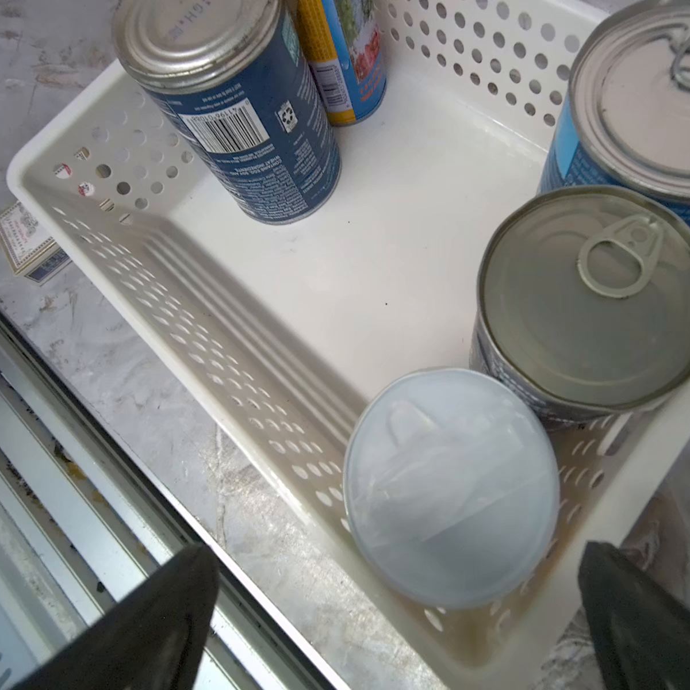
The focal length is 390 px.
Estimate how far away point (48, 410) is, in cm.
26.6
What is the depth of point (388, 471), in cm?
13.9
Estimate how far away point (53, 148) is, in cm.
21.9
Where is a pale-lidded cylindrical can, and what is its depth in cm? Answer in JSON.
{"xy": [215, 58], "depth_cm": 17.5}
